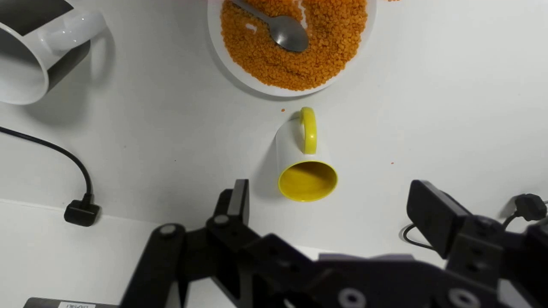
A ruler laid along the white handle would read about 0.060 m.
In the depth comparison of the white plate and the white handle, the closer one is the white handle.
